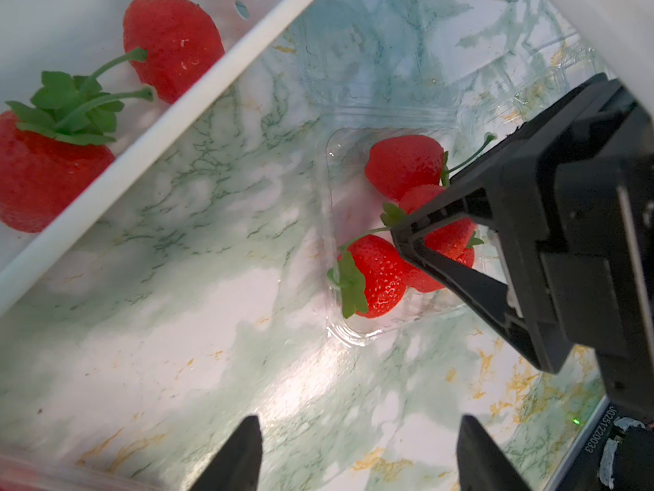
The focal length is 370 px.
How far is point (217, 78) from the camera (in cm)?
10.3
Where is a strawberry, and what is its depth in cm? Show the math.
Position in the image: (168, 25)
Edges: (135, 70), (199, 6)
Size in pixels = sqrt((199 - 135)^2 + (70 - 6)^2) = 91 px
Physical size ≈ 3.5 cm
Depth = focal length * physical size / size in pixels = 370 * 3.5 / 91 = 14.2 cm
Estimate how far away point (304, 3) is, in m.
0.12
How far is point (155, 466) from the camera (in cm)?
16.3
